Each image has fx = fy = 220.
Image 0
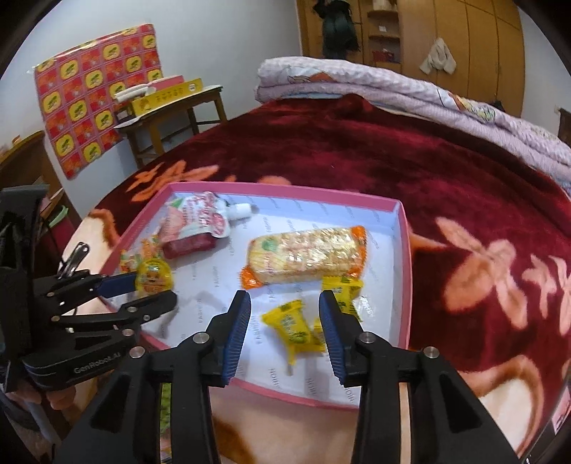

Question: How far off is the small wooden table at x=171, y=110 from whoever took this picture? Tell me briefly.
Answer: About 0.901 metres from the camera.

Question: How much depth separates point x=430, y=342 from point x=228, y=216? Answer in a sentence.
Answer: I'd say 0.098 metres.

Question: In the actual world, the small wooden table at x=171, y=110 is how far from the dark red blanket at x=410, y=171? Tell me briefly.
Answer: About 1.159 metres.

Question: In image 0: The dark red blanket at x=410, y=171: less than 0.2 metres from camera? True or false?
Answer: false

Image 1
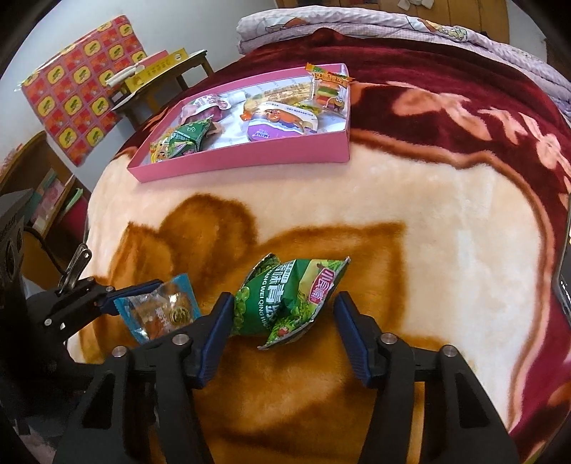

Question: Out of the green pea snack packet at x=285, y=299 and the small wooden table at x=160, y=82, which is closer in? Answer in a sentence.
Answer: The green pea snack packet is closer.

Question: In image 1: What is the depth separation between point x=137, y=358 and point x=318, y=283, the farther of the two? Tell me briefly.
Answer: Something like 0.034 metres.

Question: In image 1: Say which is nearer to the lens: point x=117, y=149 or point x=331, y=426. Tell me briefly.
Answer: Point x=331, y=426, I think.

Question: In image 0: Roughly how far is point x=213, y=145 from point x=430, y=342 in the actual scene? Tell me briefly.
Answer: Straight line: 0.506 metres.

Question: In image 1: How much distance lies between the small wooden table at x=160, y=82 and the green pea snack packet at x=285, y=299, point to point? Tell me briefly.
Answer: approx 1.372 metres

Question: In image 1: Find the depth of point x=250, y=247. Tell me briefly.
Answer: Around 0.157 metres.

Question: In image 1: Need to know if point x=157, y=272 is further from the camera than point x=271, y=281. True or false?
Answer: true

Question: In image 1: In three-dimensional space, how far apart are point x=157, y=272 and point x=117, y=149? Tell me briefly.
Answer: Estimated: 1.446 metres.

